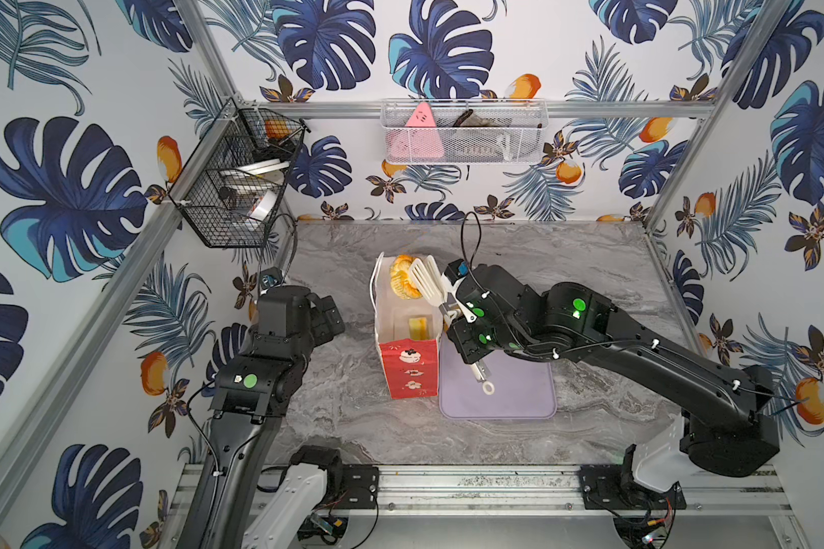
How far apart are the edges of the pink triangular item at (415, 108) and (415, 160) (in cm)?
11.9
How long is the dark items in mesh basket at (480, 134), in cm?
18.0
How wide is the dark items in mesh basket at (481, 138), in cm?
11.1
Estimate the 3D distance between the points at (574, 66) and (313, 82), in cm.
62.4
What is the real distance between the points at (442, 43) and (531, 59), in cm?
20.6
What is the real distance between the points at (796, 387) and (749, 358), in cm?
12.1
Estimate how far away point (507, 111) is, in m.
0.932
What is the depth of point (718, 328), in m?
0.958
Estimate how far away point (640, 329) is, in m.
0.431
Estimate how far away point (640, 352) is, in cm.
41.3
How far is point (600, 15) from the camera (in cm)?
80.6
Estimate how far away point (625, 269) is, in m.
1.123
